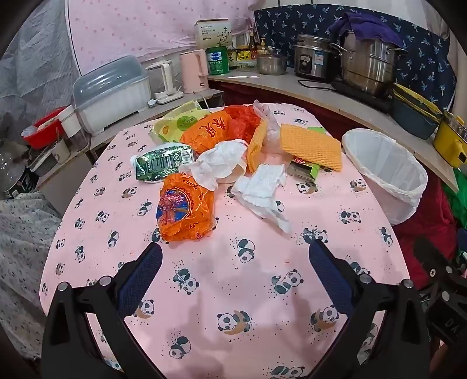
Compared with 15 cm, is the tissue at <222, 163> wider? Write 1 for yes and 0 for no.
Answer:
0
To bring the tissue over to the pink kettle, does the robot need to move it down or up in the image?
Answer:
up
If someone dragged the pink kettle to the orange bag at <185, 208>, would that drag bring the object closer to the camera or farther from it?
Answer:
closer
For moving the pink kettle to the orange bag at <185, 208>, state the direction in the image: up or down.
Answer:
down
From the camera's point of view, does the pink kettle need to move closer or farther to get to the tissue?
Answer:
closer
